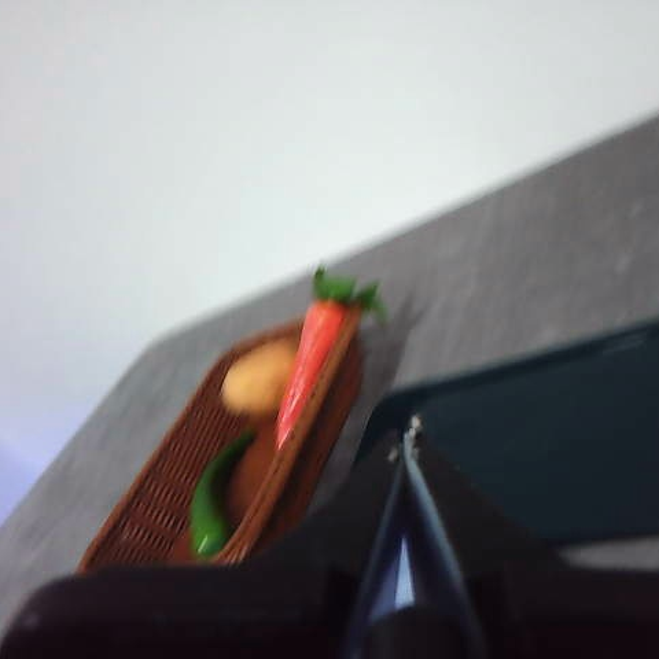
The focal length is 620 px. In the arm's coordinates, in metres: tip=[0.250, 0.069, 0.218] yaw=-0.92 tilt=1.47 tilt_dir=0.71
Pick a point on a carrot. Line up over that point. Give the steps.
Carrot: pixel (308, 359)
Going straight down, the gripper lands: below the image
Gap right in the image ≈ -0.162 m
Gap up in the image ≈ 0.351 m
Image right, in the arm's axes = (cos(yaw), sin(yaw)) = (cos(-0.92), sin(-0.92)) = (0.606, -0.796)
Image up, in the arm's axes = (-sin(yaw), cos(yaw)) = (0.796, 0.606)
Move = gap right × image right + gap up × image up = -0.162 × (0.606, -0.796) + 0.351 × (0.796, 0.606) = (0.181, 0.342) m
Target = tip + move = (0.250, 0.069) + (0.181, 0.342) = (0.431, 0.411) m
Length of the move = √(0.181² + 0.342²) = 0.387 m
Lined up already (within 0.02 m)? 0.387 ≥ 0.02, so no
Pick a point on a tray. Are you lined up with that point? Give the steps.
Tray: pixel (602, 438)
Going straight down, the gripper lands: below the image
Gap right in the image ≈ 0.034 m
Gap up in the image ≈ 0.193 m
Image right, in the arm's axes = (cos(yaw), sin(yaw)) = (cos(-0.92), sin(-0.92)) = (0.606, -0.796)
Image up, in the arm's axes = (-sin(yaw), cos(yaw)) = (0.796, 0.606)
Move = gap right × image right + gap up × image up = 0.034 × (0.606, -0.796) + 0.193 × (0.796, 0.606) = (0.174, 0.090) m
Target = tip + move = (0.250, 0.069) + (0.174, 0.090) = (0.424, 0.159) m
Length of the move = √(0.174² + 0.090²) = 0.196 m
Lined up (within 0.02 m)? 0.196 ≥ 0.02, so no
